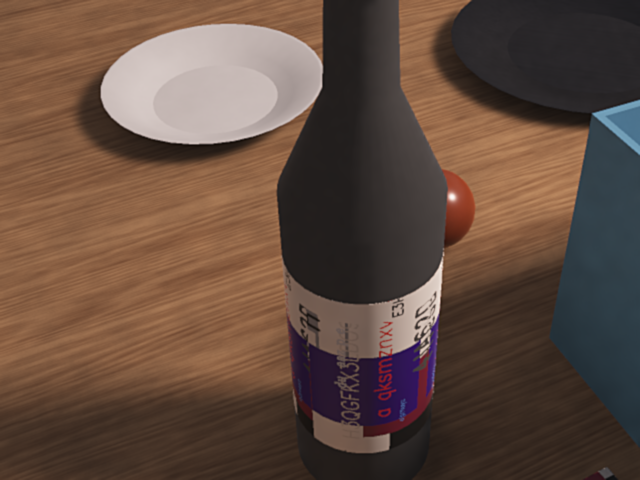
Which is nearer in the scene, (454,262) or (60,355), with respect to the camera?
(60,355)

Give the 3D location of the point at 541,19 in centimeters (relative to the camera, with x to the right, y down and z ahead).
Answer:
(21.2, -21.1, 88.6)

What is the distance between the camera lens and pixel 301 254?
1.320 ft

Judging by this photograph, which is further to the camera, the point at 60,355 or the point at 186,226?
the point at 186,226

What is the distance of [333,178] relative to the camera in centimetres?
37.7

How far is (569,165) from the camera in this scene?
720 mm

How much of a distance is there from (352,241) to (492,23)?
0.549 m

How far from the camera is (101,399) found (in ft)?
1.847

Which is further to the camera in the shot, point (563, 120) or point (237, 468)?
point (563, 120)

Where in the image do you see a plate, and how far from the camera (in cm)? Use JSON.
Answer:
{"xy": [212, 83], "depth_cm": 82.0}

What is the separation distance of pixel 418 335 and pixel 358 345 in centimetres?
3.0

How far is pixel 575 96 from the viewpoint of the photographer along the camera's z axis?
77.5 centimetres

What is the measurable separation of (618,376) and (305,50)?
427mm

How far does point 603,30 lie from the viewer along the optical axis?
86.6cm

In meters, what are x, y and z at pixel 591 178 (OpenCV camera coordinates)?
(0.145, -0.033, 0.492)

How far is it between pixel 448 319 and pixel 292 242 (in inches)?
8.92

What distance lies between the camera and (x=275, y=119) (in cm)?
75.9

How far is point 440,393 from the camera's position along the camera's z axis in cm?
55.8
